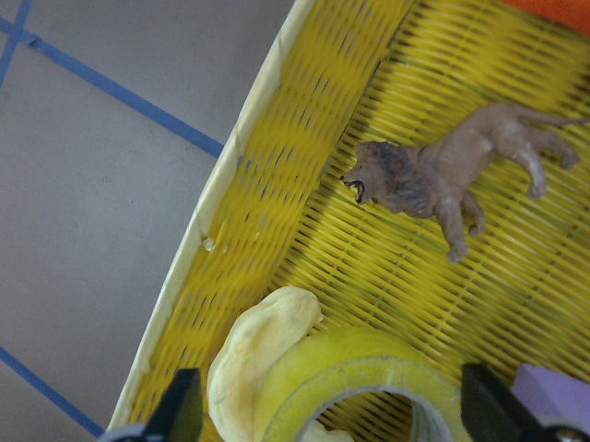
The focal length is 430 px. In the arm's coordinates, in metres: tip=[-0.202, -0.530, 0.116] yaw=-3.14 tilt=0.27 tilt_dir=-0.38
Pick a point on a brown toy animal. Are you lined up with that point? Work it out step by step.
Brown toy animal: pixel (422, 181)
Spot straight below the gripper: (352, 329)
Offset right in the image ≈ 0.036 m
Offset up in the image ≈ 0.077 m
Image right, in the arm's axes = (cos(yaw), sin(yaw)) = (cos(-3.14), sin(-3.14)) = (-1.000, -0.002)
Image up, in the arm's axes = (-sin(yaw), cos(yaw)) = (0.002, -1.000)
Move = offset right · image right + offset up · image up = 0.036 · (-1.000, -0.002) + 0.077 · (0.002, -1.000) = (-0.036, -0.077) m
Goal = tip + move = (-0.202, -0.530) + (-0.036, -0.077) = (-0.238, -0.607) m
Distance to move = √((-0.036)² + (-0.077)²) = 0.085 m
Lined up (within 0.02 m)? 0.085 ≥ 0.02, so no
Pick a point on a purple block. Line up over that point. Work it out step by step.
Purple block: pixel (549, 393)
Spot straight below the gripper: (352, 329)
Offset right in the image ≈ 0.093 m
Offset up in the image ≈ -0.025 m
Image right, in the arm's axes = (cos(yaw), sin(yaw)) = (cos(-3.14), sin(-3.14)) = (-1.000, -0.002)
Image up, in the arm's axes = (-sin(yaw), cos(yaw)) = (0.002, -1.000)
Move = offset right · image right + offset up · image up = 0.093 · (-1.000, -0.002) + (-0.025) · (0.002, -1.000) = (-0.093, 0.025) m
Goal = tip + move = (-0.202, -0.530) + (-0.093, 0.025) = (-0.295, -0.505) m
Distance to move = √((-0.093)² + 0.025²) = 0.096 m
Lined up to begin with (within 0.02 m)? 0.096 ≥ 0.02, so no
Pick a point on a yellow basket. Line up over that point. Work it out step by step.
Yellow basket: pixel (355, 71)
Spot straight below the gripper: (352, 329)
Offset right in the image ≈ 0.002 m
Offset up in the image ≈ 0.139 m
Image right, in the arm's axes = (cos(yaw), sin(yaw)) = (cos(-3.14), sin(-3.14)) = (-1.000, -0.002)
Image up, in the arm's axes = (-sin(yaw), cos(yaw)) = (0.002, -1.000)
Move = offset right · image right + offset up · image up = 0.002 · (-1.000, -0.002) + 0.139 · (0.002, -1.000) = (-0.002, -0.139) m
Goal = tip + move = (-0.202, -0.530) + (-0.002, -0.139) = (-0.204, -0.669) m
Distance to move = √((-0.002)² + (-0.139)²) = 0.139 m
Lined up to begin with (within 0.02 m)? 0.139 ≥ 0.02, so no
